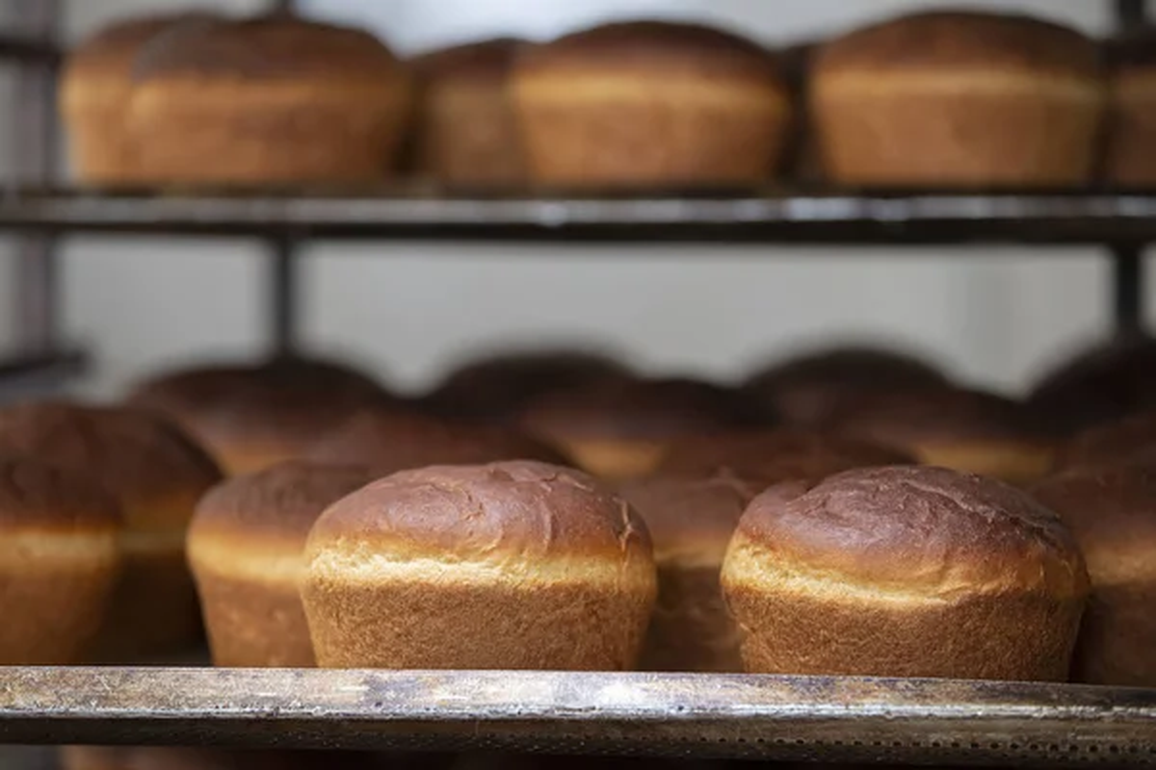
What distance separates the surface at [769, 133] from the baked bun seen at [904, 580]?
about 0.46 m

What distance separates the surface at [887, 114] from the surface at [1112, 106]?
about 0.18 m

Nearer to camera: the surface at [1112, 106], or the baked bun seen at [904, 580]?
the baked bun seen at [904, 580]

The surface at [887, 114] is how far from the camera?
about 1.62 m

